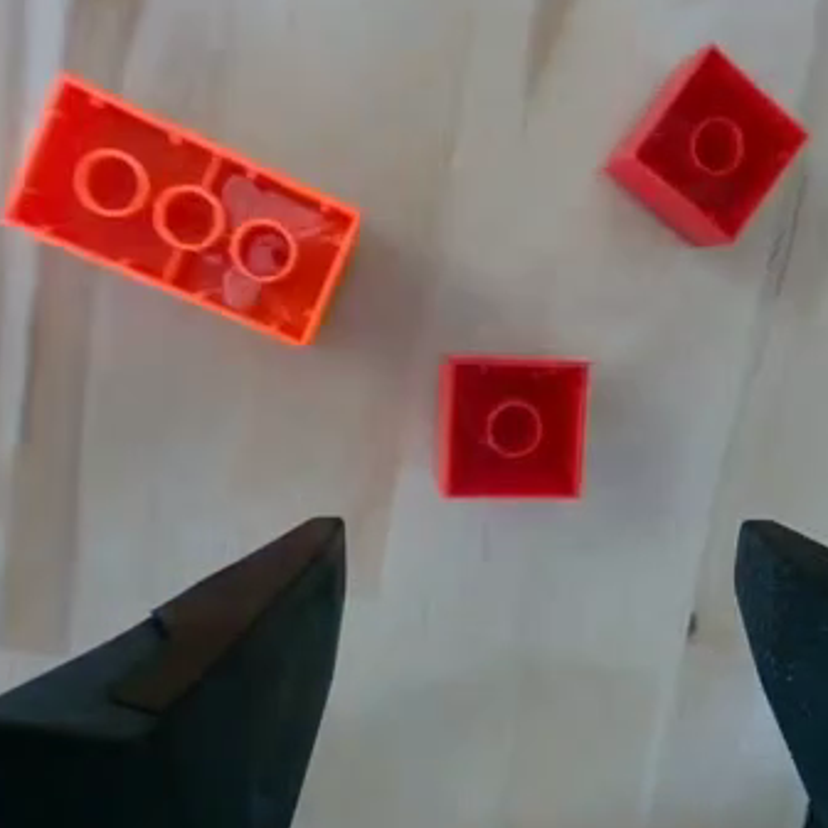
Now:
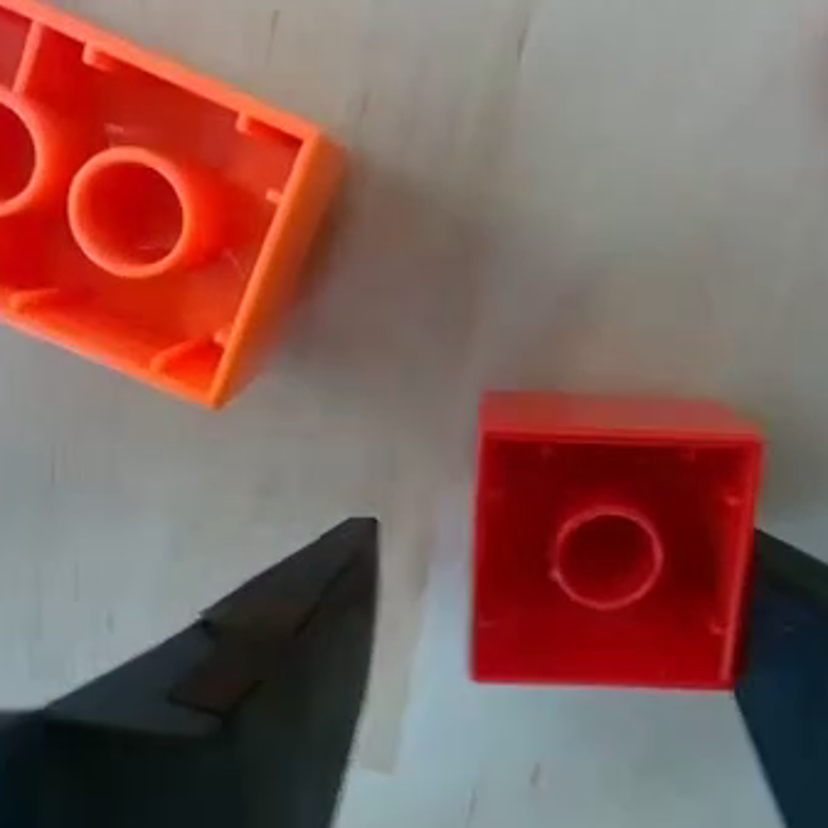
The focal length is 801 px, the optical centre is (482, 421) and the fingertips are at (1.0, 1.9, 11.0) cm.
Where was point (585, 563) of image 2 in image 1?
[502, 433]
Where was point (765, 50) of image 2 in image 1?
[565, 180]
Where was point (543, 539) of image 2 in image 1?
[481, 419]
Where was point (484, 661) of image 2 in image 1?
[453, 485]
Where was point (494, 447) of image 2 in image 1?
[454, 368]
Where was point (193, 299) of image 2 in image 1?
[284, 299]
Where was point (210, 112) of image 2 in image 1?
[303, 203]
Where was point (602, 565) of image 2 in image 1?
[511, 434]
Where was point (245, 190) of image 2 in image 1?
[321, 241]
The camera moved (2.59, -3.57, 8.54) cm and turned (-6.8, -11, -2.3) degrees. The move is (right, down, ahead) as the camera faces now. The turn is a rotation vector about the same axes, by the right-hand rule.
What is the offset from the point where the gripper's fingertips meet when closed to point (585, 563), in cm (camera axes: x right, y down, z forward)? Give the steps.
In image 1: (502, 433)
Lens distortion: small
Corrected for the turn = (502, 433) rotated by (6.8, 11, 2.3) degrees = (661, 340)
Disparity in y = 340 − 563 = -223 px
Pixels from centre = 340 − 421 = -81 px
Depth = (focal length × move down − pixels from centre × move ahead) ÷ disparity = (801 × (-3.57) − (-81) × 8.54) ÷ (-223) = (-2859.57 − (-691.74)) ÷ (-223) = -2167.83 ÷ (-223) = 9.7 cm
Right of the camera = (x − centre x) × depth ÷ focal length = (585 − 482) × 9.7 ÷ 801 = 1.2 cm
Down from the camera = (y − centre y) × depth ÷ focal length = (563 − 421) × 9.7 ÷ 801 = 1.7 cm
From the fingertips = (right, down, depth) − fingertips = (1.2, 1.7, 9.7) − (1.0, 1.9, 11.0) = (0.2, -0.2, -1.3) cm
Would the fingertips close on that exact spot? yes
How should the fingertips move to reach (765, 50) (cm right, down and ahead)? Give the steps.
In image 1: (565, 180)
Lens distortion: small, but the parallax is too slight for a reliable depth
Estimated depth ≈ 10.0 cm
Right of the camera = (x − centre x) × depth ÷ focal length = (765 − 482) × 10.0 ÷ 801 = 3.5 cm
Down from the camera = (y − centre y) × depth ÷ focal length = (50 − 421) × 10.0 ÷ 801 = -4.6 cm
From the fingertips = (right, down, depth) − fingertips = (3.5, -4.6, 10.0) − (1.0, 1.9, 11.0) = (2.5, -6.5, -1.0) cm
Would the fingertips close on that exact spot? no
